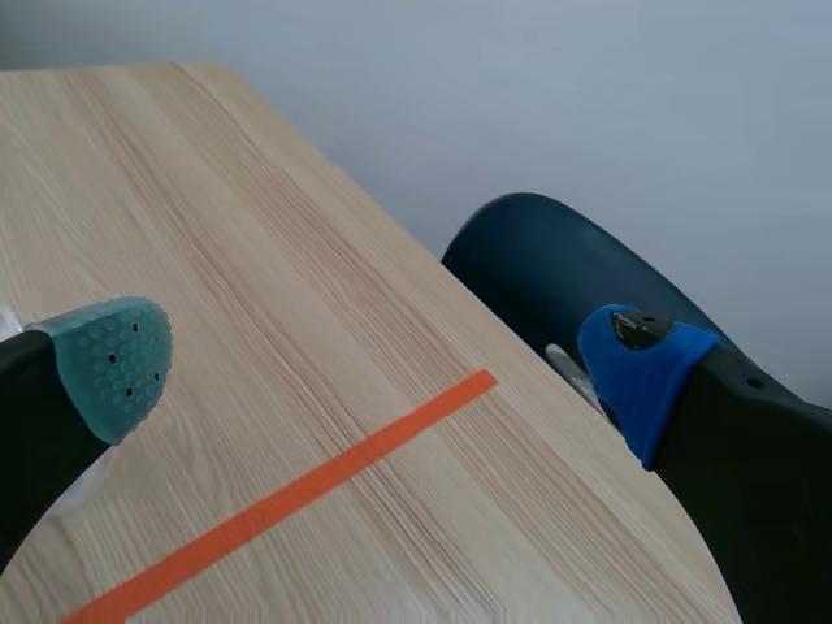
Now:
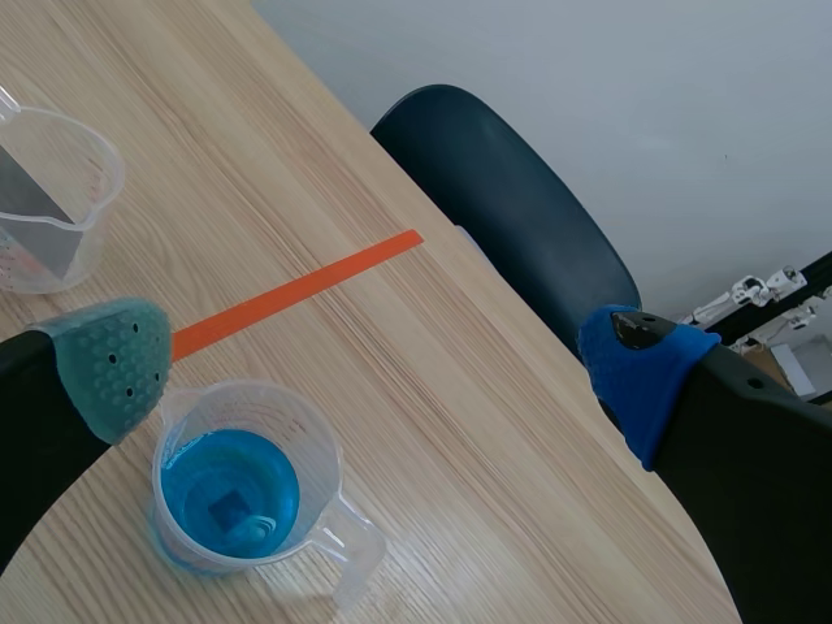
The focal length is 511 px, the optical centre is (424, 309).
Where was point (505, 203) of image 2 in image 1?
hidden
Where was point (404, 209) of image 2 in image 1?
[475, 345]
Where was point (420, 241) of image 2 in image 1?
[493, 383]
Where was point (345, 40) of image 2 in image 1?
[435, 152]
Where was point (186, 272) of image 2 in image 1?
[208, 464]
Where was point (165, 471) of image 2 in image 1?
out of view
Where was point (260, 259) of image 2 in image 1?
[294, 436]
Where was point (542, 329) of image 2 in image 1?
[663, 486]
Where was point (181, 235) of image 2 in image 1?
[209, 419]
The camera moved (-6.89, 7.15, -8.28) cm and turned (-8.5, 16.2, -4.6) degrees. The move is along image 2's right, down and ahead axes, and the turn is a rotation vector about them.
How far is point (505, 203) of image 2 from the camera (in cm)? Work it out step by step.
Same point in image 1: hidden, so can't triangulate
Depth ~ 65.1 cm
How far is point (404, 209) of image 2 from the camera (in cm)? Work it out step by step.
Same point in image 1: (475, 345)
Lens distortion: small
With the camera's turn undone = (475, 345) rotated by (8.5, -16.2, 4.6) degrees = (329, 267)
Parallax in x = 329 - 404 = -75 px
Pixels from centre = 329 - 424 = -95 px
Depth = (focal length * move right - pixels from centre * move ahead) / parallax = (511 * (-6.89) - (-95) * (-8.28)) / (-75) = (-3520.79 - 786.6) / (-75) = -4307.39 / (-75) = 57.4 cm
